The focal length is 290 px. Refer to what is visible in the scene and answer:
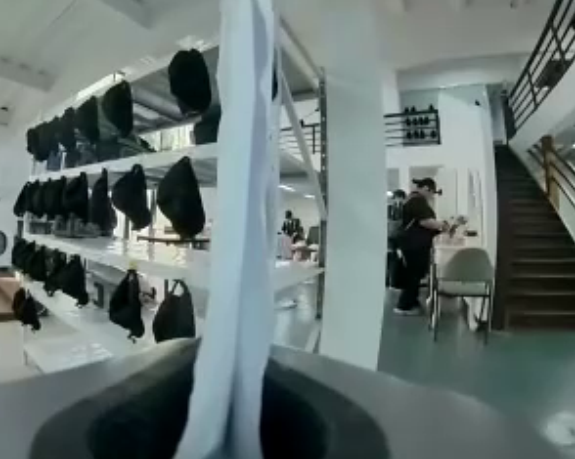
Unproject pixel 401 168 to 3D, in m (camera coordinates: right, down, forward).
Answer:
(2.320, -1.167, 5.873)

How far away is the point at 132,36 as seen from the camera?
1.87 metres

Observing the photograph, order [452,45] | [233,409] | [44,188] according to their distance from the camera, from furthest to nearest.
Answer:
[452,45] → [44,188] → [233,409]

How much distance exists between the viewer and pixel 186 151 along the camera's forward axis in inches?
36.46

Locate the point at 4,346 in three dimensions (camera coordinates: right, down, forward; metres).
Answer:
(-2.223, 1.068, 1.673)

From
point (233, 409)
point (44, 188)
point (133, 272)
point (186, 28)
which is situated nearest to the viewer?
point (233, 409)

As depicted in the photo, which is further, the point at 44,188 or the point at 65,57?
the point at 65,57

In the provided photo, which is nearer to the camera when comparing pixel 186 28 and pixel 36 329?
pixel 36 329

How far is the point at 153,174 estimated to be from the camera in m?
1.17

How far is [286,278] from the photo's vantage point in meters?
0.98

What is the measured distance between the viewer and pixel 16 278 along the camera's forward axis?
10.057ft

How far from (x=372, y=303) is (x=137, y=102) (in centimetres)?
150.4

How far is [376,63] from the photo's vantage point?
1.14 m

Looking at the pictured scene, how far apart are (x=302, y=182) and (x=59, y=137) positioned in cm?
138.1

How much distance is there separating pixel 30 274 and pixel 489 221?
3515 millimetres

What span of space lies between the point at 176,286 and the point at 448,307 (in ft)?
10.69

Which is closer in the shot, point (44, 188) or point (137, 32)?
point (44, 188)

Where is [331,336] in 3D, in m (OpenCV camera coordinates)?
(0.185, 0.435, 1.204)

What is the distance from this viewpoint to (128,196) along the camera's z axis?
96.6cm

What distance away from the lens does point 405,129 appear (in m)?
6.13

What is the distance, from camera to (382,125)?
1.14m

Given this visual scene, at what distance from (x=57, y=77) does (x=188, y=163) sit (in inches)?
123.61

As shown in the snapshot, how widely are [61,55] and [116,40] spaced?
863 mm
